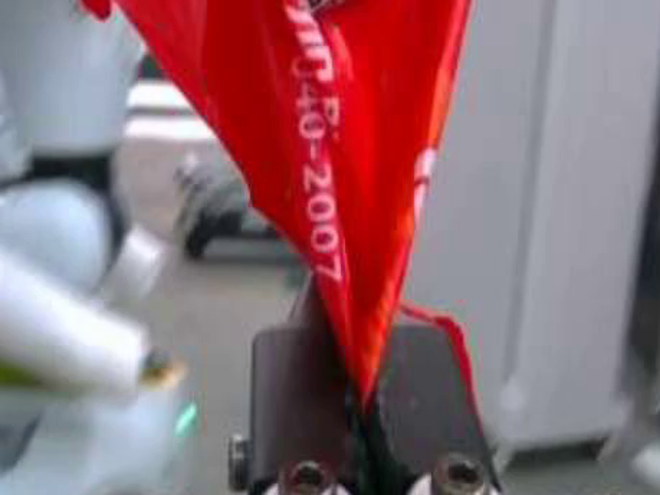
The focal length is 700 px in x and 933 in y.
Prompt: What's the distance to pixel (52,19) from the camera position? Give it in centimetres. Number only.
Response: 89.2

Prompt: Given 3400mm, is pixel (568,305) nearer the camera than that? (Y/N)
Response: Y.

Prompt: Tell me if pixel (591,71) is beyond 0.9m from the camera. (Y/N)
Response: Y.

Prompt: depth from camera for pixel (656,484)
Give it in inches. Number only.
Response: 58.3

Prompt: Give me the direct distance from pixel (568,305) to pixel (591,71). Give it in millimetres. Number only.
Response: 342

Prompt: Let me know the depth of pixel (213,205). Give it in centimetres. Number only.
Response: 270.3

